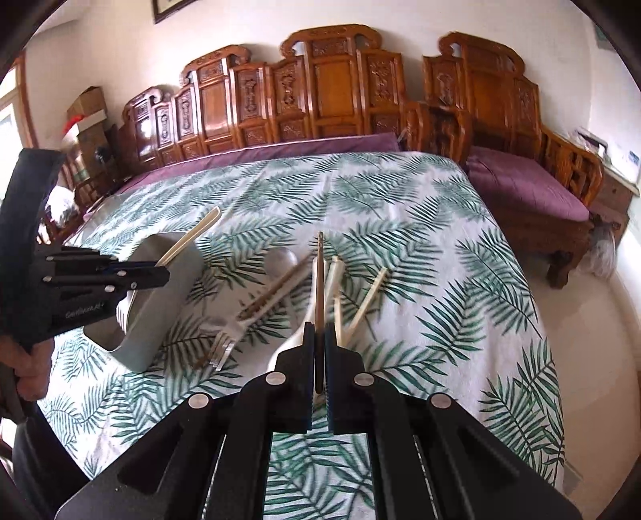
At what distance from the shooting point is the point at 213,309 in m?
0.285

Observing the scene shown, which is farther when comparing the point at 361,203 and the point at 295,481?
the point at 361,203

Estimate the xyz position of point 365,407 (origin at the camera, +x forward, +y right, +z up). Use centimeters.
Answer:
(6.5, 1.4, -4.1)

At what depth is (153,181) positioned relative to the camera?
114.7 centimetres

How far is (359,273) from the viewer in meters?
0.298

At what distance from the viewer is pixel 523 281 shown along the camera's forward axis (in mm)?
248

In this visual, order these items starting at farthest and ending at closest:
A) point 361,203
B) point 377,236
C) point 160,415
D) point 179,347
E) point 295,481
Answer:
point 361,203, point 377,236, point 179,347, point 160,415, point 295,481

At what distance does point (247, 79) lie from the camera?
1.010 metres

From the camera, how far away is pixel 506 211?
0.602m

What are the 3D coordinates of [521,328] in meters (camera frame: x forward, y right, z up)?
(0.204, 0.230, -0.066)

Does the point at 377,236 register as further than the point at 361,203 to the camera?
No

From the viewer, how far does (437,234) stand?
1.091 ft

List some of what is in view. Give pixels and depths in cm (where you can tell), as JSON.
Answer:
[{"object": "metal spoon", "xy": [281, 260], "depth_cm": 31.3}, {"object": "leaf-print tablecloth", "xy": [401, 240], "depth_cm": 33.1}, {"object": "metal fork", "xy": [224, 348], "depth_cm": 23.3}, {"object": "dark brown chopstick", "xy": [319, 288]}, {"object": "container", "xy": [160, 304], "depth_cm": 25.4}]

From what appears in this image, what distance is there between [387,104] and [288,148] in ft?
1.749

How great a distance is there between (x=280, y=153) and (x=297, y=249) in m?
0.835

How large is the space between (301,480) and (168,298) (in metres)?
0.252

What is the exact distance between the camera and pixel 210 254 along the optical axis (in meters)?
0.364

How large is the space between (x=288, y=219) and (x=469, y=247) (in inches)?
11.29
